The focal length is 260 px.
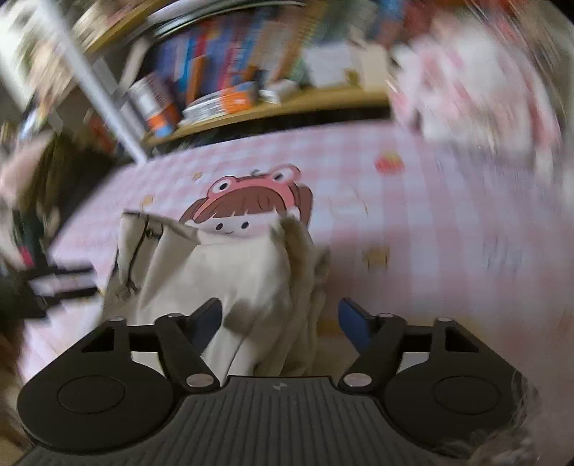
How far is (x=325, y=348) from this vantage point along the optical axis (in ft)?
0.65

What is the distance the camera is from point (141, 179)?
52.7 centimetres

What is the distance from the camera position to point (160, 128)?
1.695 feet

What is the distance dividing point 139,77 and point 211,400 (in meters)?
0.65

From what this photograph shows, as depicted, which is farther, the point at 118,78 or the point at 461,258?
the point at 118,78

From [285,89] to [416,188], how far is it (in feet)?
0.96

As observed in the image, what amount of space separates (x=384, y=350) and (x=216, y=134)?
557 millimetres

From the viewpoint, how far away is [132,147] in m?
0.57

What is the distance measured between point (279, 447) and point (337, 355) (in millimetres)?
168

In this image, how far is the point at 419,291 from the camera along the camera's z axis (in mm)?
199

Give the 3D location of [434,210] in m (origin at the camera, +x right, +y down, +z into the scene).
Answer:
(0.162, -0.031, 0.242)

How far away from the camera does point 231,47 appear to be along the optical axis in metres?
0.40

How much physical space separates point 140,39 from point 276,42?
0.938ft

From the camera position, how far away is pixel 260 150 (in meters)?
0.42

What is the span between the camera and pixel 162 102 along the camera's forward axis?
48.5 centimetres

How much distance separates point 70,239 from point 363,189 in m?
0.63

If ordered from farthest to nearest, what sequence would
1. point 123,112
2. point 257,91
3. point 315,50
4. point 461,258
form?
point 123,112 → point 257,91 → point 315,50 → point 461,258

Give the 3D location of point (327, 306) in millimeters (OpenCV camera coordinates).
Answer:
(42, 56, 222)

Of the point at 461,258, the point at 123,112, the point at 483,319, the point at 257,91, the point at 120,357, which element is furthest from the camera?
the point at 123,112

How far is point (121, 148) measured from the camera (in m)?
0.67

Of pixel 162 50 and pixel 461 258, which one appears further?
pixel 162 50

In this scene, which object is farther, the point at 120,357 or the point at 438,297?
the point at 438,297

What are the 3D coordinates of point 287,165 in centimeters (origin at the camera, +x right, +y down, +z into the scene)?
(1.5, -10.5, 36.8)
